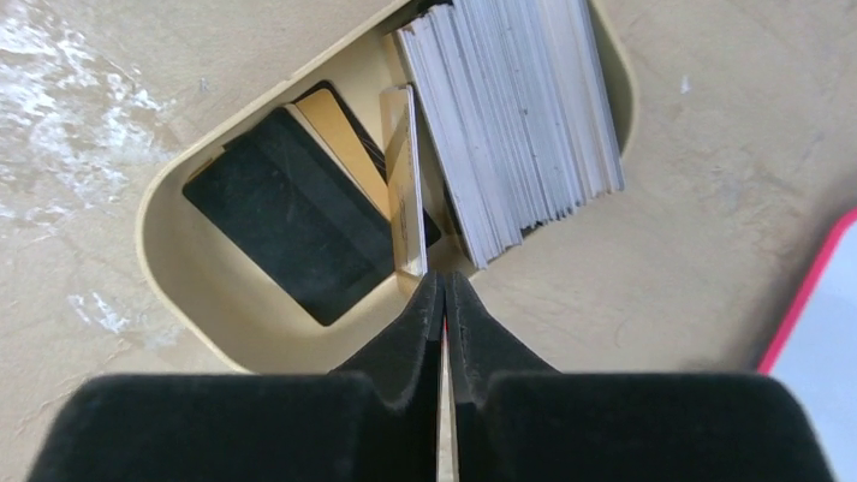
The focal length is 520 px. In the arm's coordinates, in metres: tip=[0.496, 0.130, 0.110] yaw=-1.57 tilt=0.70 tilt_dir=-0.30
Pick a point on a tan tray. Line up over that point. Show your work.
Tan tray: pixel (228, 302)
Going straight down, the gripper lands at: (408, 229)
Error right in the image ≈ -0.074 m
Error up in the image ≈ -0.033 m
Image right, in the arm's axes = (cos(yaw), sin(yaw)) = (cos(-1.57), sin(-1.57)) = (0.001, -1.000)
Image up, in the arm's axes = (-sin(yaw), cos(yaw)) = (1.000, 0.001)
Move = error right × image right + error up × image up = -0.074 × (0.001, -1.000) + (-0.033) × (1.000, 0.001) = (-0.033, 0.074) m
Target = tip + move = (0.496, 0.130) + (-0.033, 0.074) = (0.463, 0.204) m
Length of the move = √((-0.033)² + 0.074²) = 0.081 m
Already lined up (within 0.02 m)? 0.081 ≥ 0.02, so no
